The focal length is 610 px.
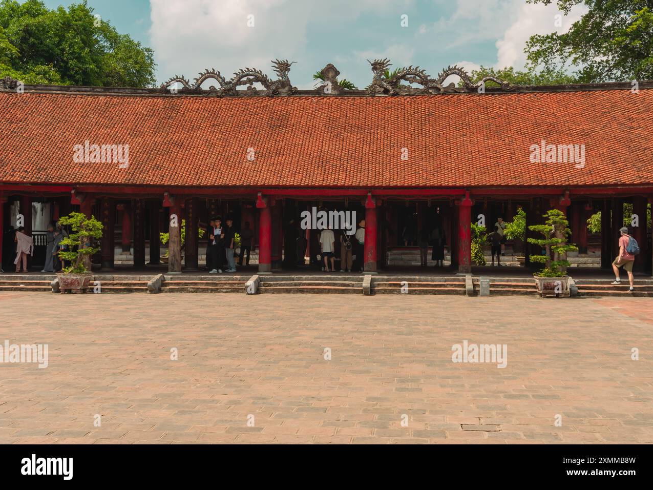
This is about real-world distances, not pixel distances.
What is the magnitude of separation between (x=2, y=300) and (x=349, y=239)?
1076 cm

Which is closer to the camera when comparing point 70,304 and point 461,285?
point 70,304

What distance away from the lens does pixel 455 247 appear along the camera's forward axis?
2150cm

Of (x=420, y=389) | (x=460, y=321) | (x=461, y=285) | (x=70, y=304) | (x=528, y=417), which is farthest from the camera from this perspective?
(x=461, y=285)

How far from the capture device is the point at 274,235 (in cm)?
2090

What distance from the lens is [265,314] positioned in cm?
1299

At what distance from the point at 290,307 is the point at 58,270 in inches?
408

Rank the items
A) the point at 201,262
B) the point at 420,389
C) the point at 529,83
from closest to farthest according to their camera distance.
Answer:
the point at 420,389
the point at 201,262
the point at 529,83

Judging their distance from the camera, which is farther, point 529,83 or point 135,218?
point 529,83

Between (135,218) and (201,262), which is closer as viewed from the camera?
(135,218)

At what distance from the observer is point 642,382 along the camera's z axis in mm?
6970

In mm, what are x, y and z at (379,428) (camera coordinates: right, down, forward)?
(459, 1578, 5256)

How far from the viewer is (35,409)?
5817mm

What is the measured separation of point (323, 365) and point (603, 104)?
17.8 meters

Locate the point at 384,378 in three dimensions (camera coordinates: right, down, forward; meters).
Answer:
(0.68, 1.57, 7.19)

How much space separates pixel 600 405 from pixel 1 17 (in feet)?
138

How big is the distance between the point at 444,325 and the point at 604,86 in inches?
598

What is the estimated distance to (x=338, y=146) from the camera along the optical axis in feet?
67.0

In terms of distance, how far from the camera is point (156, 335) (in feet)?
33.5

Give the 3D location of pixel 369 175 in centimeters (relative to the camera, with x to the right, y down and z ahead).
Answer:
(131, -215, 1886)

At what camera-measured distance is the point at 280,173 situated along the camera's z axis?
19.1 metres

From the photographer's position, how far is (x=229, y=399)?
6237 millimetres

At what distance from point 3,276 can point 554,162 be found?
676 inches
